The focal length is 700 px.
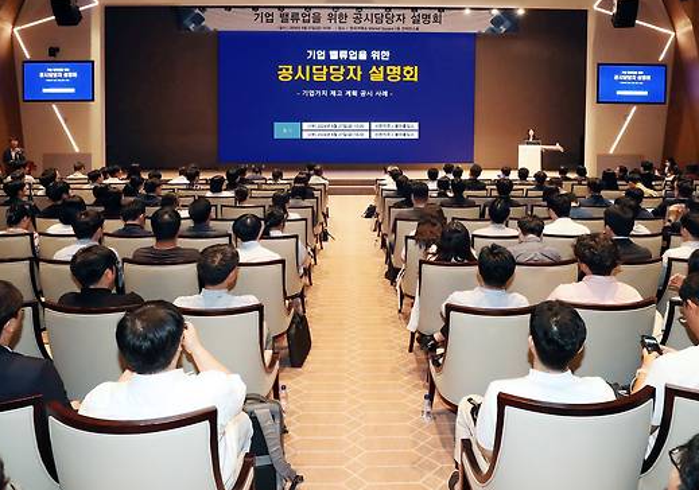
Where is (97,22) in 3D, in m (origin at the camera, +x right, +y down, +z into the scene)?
(-5.08, -4.49, 14.02)

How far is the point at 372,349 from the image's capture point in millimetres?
4968

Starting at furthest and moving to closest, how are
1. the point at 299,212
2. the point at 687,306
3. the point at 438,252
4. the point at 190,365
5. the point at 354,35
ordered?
the point at 354,35 → the point at 299,212 → the point at 438,252 → the point at 190,365 → the point at 687,306

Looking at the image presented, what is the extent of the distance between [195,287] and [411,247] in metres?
1.85

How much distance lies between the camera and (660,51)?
566 inches

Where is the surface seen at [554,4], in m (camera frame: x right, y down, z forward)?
(4.09, -4.81, 13.93)

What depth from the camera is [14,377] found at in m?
2.20

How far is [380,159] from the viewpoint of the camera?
54.3 feet

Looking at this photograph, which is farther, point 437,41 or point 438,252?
point 437,41

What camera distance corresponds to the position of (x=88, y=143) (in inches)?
564

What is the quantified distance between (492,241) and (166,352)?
11.7 feet

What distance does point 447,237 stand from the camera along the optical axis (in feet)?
13.7

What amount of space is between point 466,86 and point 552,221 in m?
10.9

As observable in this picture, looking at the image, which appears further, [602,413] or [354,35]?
[354,35]

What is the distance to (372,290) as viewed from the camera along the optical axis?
6672 millimetres

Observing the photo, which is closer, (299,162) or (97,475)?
(97,475)

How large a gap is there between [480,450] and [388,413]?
1501 millimetres

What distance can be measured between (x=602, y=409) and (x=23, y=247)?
4.56 m

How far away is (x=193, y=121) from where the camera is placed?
1678 centimetres

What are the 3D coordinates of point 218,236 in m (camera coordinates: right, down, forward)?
(-0.92, -0.06, 4.95)

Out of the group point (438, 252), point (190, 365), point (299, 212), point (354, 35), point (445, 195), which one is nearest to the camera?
point (190, 365)

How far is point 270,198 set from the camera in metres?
8.16

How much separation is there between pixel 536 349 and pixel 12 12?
14.5m
